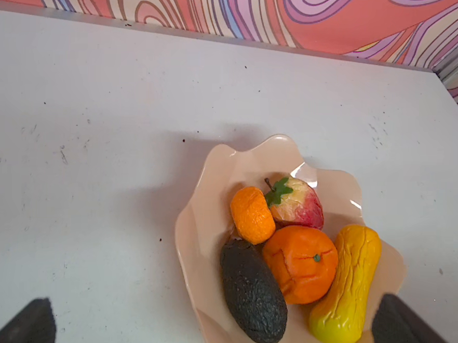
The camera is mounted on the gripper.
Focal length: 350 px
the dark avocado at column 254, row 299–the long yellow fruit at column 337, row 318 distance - 8.4 centimeters
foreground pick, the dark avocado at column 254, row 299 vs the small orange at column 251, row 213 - the dark avocado
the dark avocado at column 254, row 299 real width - 5.0 centimeters
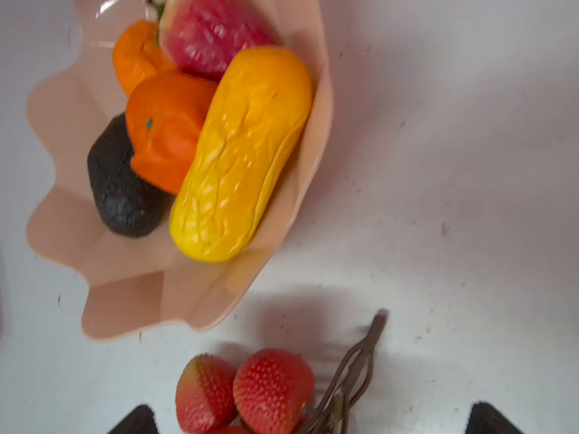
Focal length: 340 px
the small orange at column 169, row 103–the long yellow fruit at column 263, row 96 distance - 6.3 centimeters
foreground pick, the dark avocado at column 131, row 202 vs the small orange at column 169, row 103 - the small orange
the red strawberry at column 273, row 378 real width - 3.6 centimeters
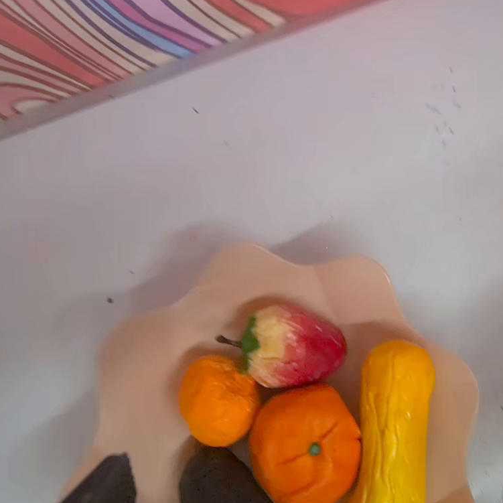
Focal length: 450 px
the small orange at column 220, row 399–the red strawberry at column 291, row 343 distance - 5.5 centimeters
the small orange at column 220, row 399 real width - 5.1 centimeters
